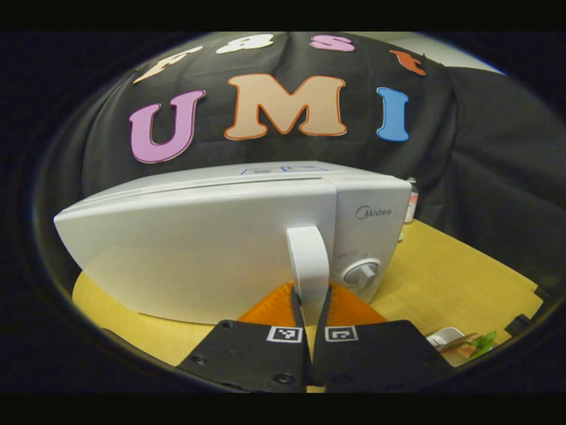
Query: Which one's nearer, the yellow tabletop seen at <456, 278> or the microwave oven seen at <202, 248>?
A. the microwave oven
B. the yellow tabletop
Result: A.
Query: depth from camera for point <345, 274>
A. 9.7cm
B. 16.6cm
Result: B.
Query: In terms of depth, which comes first from the camera: point <200, 143> or point <269, 299>?
A. point <269, 299>
B. point <200, 143>
Result: A.
Query: Which one is less deep in the scene, point <354, 222> or point <383, 114>?
A. point <354, 222>
B. point <383, 114>
Result: A.
